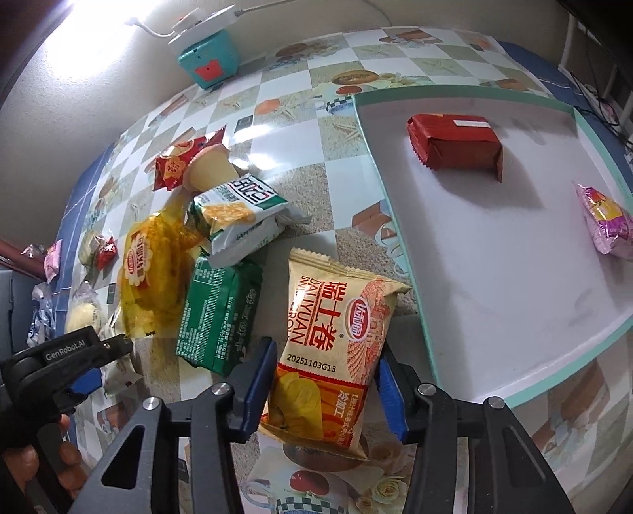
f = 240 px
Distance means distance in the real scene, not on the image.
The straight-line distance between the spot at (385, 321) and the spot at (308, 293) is 0.037m.
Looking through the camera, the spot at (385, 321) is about 0.104m away.
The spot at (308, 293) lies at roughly 0.107m from the camera.
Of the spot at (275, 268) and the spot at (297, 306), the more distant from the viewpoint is the spot at (275, 268).
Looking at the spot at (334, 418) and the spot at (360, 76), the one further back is the spot at (360, 76).
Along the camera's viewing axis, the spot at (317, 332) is 0.101m out.
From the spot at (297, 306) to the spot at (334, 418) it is 0.051m.
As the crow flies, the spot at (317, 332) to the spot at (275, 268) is 0.072m.
